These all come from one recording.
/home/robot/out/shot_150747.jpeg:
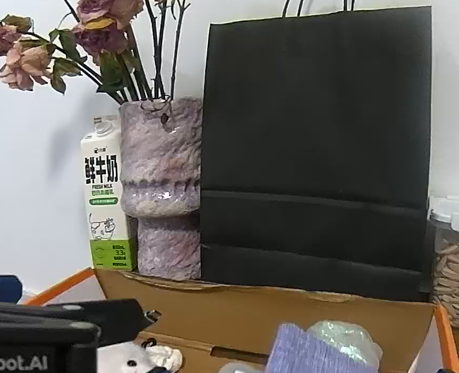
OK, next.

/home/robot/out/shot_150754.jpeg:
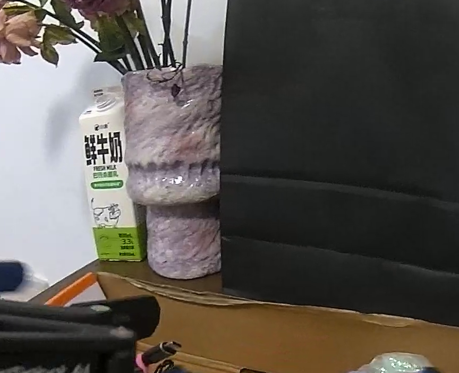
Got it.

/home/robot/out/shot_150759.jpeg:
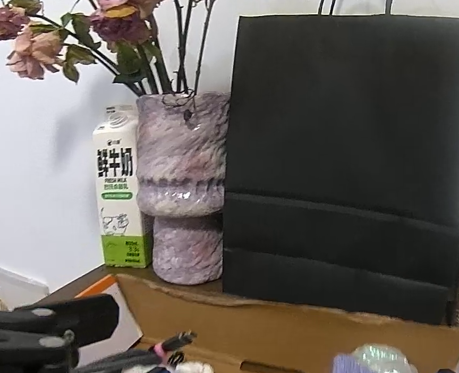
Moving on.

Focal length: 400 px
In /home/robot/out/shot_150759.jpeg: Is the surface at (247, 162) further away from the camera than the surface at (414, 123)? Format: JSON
{"result": true}

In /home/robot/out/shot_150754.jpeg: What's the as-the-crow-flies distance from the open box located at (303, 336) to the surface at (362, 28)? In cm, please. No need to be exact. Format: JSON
{"result_cm": 25}

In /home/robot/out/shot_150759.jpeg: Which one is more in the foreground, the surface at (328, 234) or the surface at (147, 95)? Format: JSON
{"result": "surface at (328, 234)"}

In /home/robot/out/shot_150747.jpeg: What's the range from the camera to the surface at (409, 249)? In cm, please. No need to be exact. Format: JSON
{"result_cm": 35}

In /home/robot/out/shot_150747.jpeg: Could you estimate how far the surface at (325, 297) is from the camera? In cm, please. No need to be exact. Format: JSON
{"result_cm": 29}

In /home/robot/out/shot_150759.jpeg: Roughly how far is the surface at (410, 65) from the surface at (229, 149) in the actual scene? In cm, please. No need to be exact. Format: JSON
{"result_cm": 21}

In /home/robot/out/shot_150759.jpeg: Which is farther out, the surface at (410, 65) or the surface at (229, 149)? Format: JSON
{"result": "surface at (229, 149)"}

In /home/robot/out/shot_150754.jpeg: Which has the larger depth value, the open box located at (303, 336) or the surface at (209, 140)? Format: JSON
{"result": "surface at (209, 140)"}

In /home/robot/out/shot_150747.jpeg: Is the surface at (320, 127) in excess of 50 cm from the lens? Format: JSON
{"result": false}

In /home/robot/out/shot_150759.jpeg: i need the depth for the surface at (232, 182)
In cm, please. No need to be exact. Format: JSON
{"result_cm": 44}

